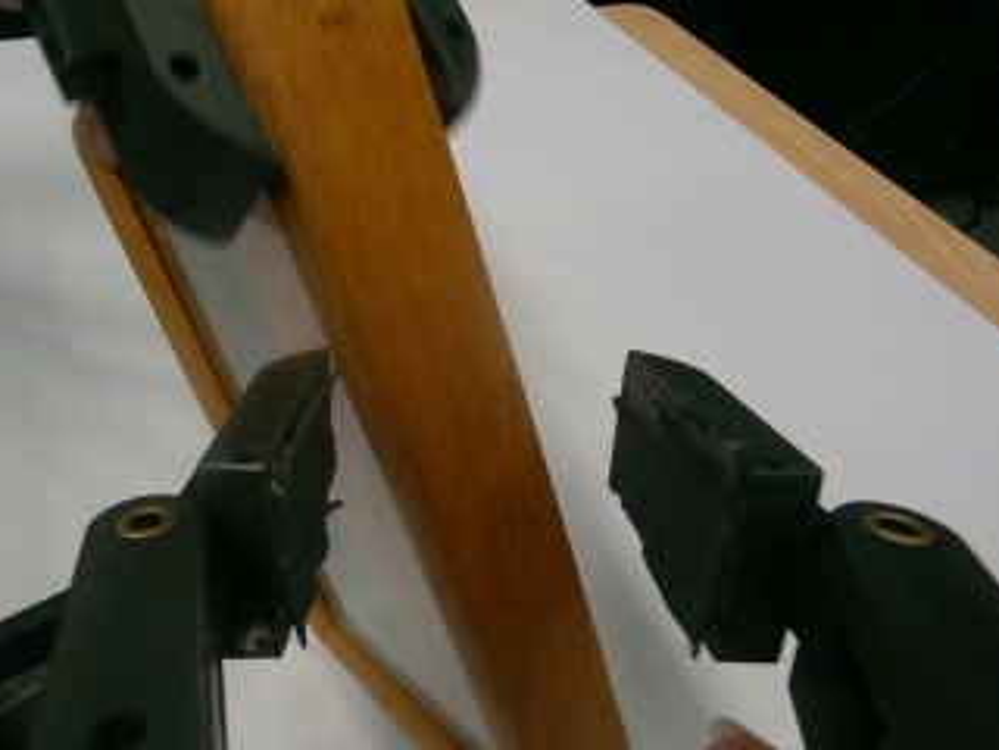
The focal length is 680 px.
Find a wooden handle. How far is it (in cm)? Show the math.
Position in the image: (419, 360)
Edges: (355, 397), (507, 341)
Span in pixels = sqrt((507 - 355)^2 + (397 - 341)^2) = 162 px
Actual span ≈ 2.2 cm
Distance = focal length * actual span / span in pixels = 680 * 2.2 / 162 = 9.2 cm
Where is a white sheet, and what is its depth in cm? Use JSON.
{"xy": [713, 235], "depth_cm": 37.9}
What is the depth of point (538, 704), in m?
0.11
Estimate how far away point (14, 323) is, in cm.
29.9
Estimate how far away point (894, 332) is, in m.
0.34
